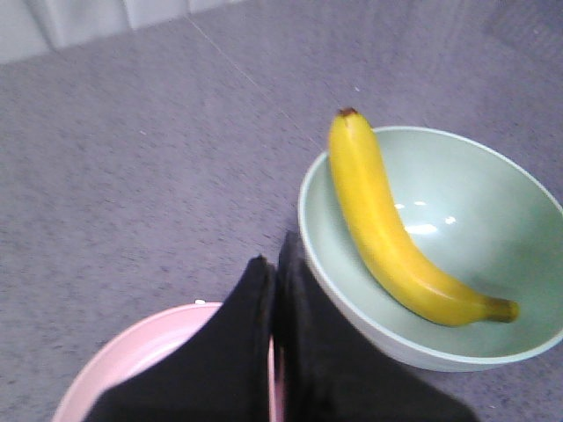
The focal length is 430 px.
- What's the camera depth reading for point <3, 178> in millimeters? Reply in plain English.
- The picture puts point <3, 178> at a depth of 433 millimeters.
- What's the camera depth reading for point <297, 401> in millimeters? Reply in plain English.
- The picture puts point <297, 401> at a depth of 76 millimeters.
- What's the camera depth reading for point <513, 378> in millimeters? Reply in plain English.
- The picture puts point <513, 378> at a depth of 331 millimeters.
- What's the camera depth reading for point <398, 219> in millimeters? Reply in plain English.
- The picture puts point <398, 219> at a depth of 341 millimeters.
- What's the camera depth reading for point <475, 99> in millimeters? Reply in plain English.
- The picture puts point <475, 99> at a depth of 575 millimeters.
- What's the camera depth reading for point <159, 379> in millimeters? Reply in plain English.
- The picture puts point <159, 379> at a depth of 62 millimeters.
